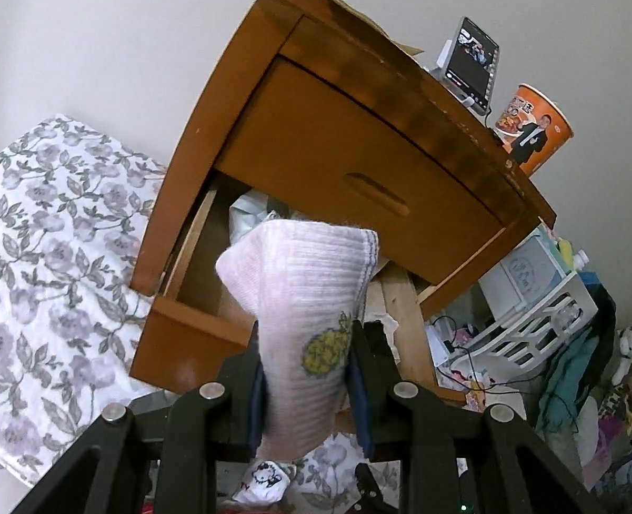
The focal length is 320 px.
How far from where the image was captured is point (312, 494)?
0.415m

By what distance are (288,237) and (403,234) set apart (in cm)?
35.7

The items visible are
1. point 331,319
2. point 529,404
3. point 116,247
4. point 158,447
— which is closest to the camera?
point 158,447

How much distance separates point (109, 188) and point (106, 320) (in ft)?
0.983

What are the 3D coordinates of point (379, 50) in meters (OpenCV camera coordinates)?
(0.057, -0.179, 0.237)

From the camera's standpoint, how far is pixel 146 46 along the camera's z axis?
519 millimetres

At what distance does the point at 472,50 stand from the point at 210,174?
0.380 m

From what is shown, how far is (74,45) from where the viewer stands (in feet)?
1.565

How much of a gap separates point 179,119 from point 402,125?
550 mm

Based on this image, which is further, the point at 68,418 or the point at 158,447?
the point at 68,418

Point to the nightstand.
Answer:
(358,159)

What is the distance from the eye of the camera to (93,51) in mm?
499

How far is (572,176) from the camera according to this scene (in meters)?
0.737

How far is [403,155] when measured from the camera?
0.343m

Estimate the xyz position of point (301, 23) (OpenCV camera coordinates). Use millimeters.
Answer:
(-11, -211, 238)

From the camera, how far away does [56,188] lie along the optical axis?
1.529 feet

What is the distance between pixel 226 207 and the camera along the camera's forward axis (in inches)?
18.00

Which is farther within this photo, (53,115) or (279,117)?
(53,115)
